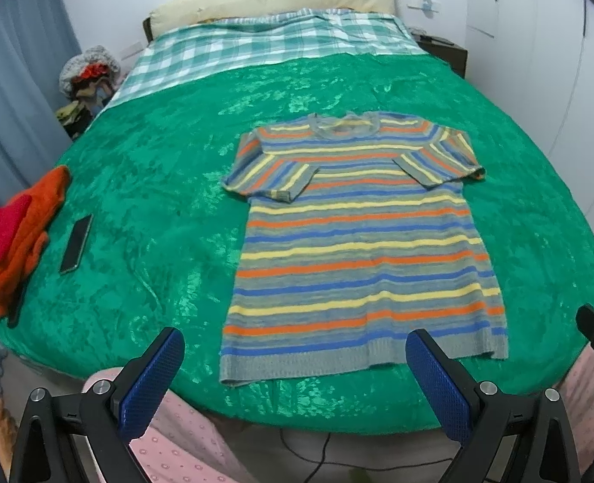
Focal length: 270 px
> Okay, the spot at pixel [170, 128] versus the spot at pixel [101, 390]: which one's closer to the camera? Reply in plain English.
Closer: the spot at pixel [101, 390]
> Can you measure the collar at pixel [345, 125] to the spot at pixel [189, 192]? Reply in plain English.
13.9 in or so.
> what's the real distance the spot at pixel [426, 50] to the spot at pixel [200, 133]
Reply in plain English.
They're about 63.7 in apart.
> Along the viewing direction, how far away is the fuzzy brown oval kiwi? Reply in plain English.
I don't see the fuzzy brown oval kiwi anywhere in the frame.
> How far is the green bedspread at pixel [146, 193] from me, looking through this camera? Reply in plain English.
Looks like 20.1 in.
